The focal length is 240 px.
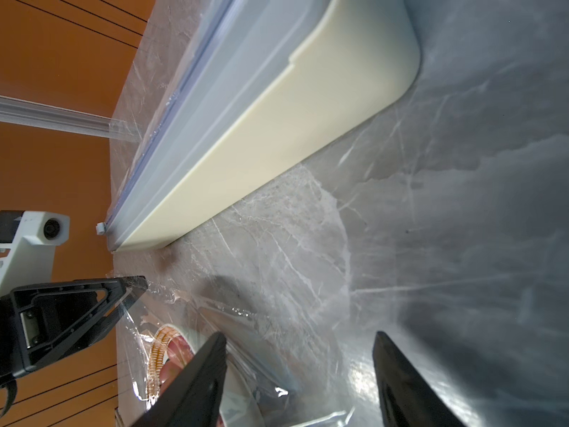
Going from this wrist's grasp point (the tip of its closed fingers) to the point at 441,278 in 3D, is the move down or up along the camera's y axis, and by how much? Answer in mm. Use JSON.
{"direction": "up", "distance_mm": 25}

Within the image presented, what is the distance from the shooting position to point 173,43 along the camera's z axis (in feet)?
1.02

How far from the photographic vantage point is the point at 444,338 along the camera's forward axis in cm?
9.1

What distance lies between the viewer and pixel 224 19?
0.09m

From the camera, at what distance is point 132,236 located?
23.8 centimetres

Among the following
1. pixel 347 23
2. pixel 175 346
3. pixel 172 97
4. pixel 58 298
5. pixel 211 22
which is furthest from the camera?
pixel 58 298

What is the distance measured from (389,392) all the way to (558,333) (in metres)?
0.05

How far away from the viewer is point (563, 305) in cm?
6.7

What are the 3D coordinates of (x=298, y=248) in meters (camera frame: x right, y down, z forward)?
(0.009, 0.020, 0.150)

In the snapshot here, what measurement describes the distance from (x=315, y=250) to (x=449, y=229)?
0.229 feet

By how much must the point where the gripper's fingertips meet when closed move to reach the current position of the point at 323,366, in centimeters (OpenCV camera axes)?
(1.6, 3.3, 4.1)

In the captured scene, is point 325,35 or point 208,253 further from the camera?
point 208,253

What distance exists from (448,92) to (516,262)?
0.202 ft

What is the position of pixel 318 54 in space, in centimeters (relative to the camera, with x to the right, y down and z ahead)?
(1.0, -4.4, 7.0)

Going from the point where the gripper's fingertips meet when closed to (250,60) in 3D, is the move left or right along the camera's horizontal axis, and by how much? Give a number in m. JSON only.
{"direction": "left", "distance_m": 0.018}

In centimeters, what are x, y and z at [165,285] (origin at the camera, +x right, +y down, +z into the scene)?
(-16.1, 9.1, 34.0)

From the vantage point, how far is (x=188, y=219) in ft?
0.70

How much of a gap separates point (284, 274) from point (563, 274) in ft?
0.41

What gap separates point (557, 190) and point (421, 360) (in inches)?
2.95

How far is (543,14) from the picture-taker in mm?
68

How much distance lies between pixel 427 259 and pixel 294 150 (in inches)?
3.09

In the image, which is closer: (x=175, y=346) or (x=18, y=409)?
(x=175, y=346)

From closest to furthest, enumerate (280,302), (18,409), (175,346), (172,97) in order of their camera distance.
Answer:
(172,97) → (280,302) → (175,346) → (18,409)

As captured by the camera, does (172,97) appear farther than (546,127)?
Yes

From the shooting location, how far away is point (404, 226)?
102 millimetres

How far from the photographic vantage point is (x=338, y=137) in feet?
0.41

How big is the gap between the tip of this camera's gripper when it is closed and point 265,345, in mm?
91
